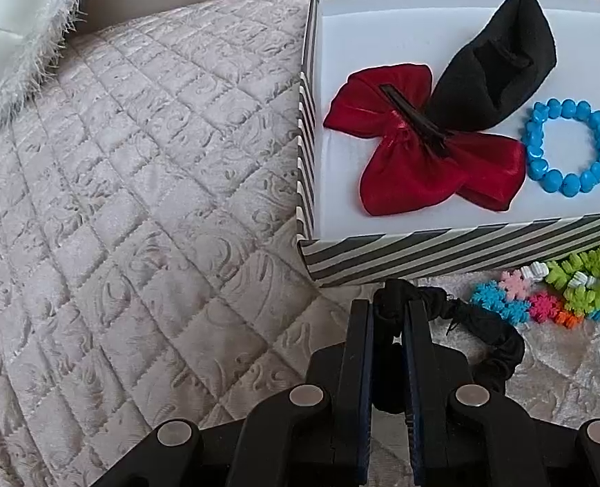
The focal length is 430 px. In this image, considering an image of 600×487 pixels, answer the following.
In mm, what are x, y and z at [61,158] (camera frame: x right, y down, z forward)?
(-173, -55, 267)

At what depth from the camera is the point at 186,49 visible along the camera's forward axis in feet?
1.02

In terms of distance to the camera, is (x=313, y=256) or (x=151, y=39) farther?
(x=151, y=39)

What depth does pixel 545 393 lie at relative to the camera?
0.424 ft

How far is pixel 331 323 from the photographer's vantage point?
16.5 cm

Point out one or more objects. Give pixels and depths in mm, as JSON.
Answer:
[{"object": "ruched black scrunchie", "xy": [478, 325], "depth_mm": 142}]

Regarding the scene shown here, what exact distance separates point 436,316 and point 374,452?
0.05 m

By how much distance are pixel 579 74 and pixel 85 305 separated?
1.037ft

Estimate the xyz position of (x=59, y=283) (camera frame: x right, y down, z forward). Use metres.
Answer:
(-0.135, 0.024, 0.208)

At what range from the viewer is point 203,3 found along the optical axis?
1.315 ft

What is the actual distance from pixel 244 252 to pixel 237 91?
12.3 cm

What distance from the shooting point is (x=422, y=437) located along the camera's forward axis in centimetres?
7.0

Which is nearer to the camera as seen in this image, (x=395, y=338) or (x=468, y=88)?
(x=395, y=338)

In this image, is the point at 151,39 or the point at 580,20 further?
the point at 151,39

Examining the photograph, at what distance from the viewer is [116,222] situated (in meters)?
0.22

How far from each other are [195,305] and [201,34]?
24.5cm

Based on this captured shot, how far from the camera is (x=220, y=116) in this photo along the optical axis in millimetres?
250

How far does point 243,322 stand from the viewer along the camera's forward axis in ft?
0.57
